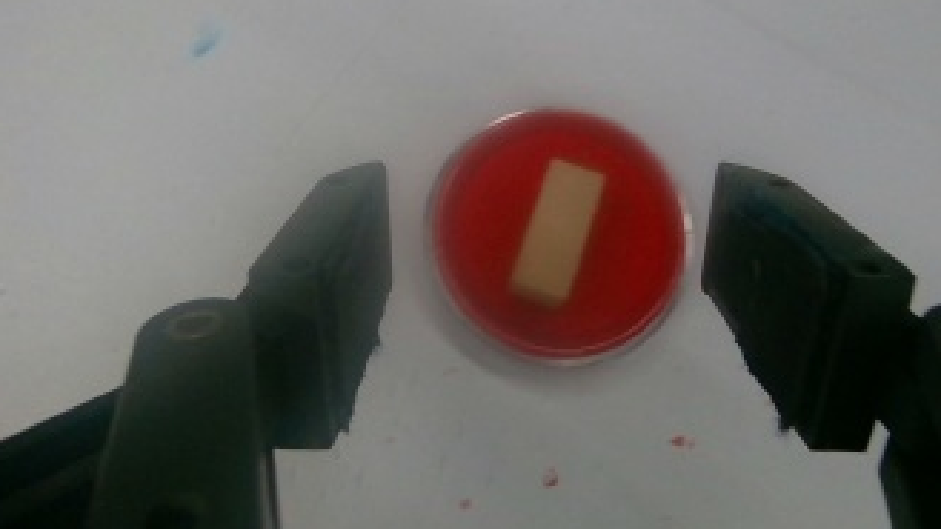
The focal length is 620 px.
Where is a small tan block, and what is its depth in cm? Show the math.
Location: (556, 233)
Edges: (535, 297), (580, 164)
Apparent size = √((580 - 535)² + (297 - 164)²) = 140 px
True size ≈ 3.7 cm
Depth = focal length × true size / apparent size = 620 × 3.7 / 140 = 16.4 cm
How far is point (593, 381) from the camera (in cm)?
18.6
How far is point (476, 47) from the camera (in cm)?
21.8
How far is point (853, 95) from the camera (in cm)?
21.9
